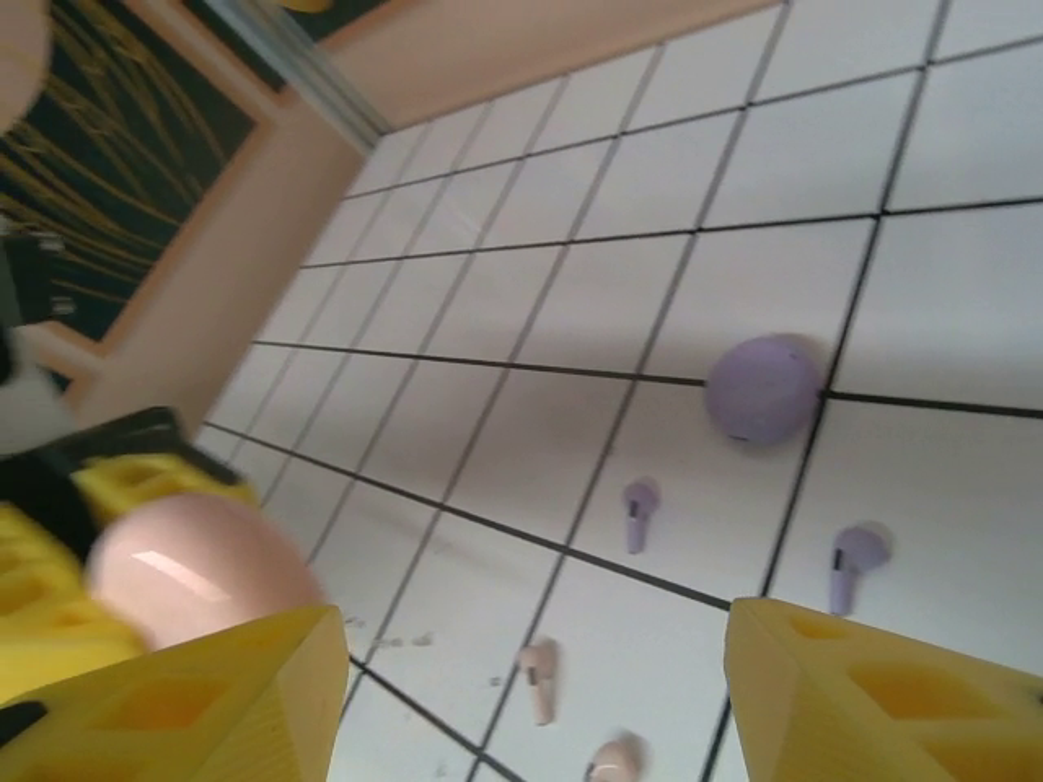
Operator: What gripper opening do I need for the lilac round case (mm)? Leave out the unit.
Robot: 47
Operator: Depth of the lilac round case from the viewer (mm)? Leave out the unit.
Robot: 278
Operator: Guess how far the lilac earbud at pixel (859,549) is from the lens. I need it in mm. Leave out the unit.
Robot: 235
